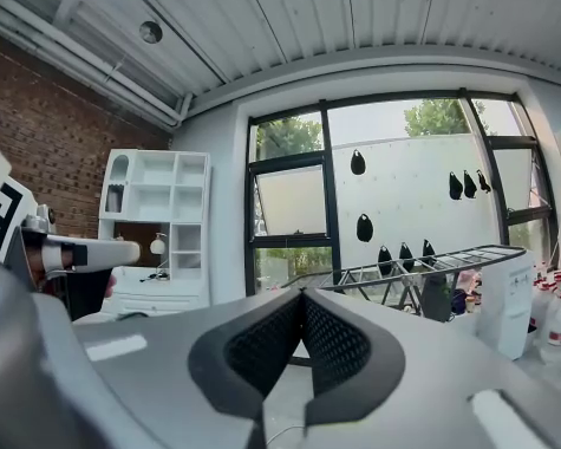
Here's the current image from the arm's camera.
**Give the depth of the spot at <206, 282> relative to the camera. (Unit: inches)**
61.8 in

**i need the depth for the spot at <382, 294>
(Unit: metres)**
1.492 m

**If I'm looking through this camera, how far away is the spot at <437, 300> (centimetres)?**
103.8 cm

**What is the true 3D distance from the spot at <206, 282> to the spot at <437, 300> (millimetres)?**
1929 mm

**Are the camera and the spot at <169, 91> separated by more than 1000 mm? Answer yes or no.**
yes

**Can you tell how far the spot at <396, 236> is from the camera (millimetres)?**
1431 mm

